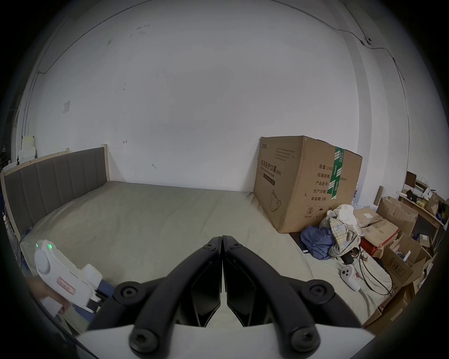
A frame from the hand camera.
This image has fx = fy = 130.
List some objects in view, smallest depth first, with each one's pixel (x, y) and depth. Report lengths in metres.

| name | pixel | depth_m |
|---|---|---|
| blue cloth | [318, 242] | 0.469 |
| large brown cardboard box | [299, 179] | 0.549 |

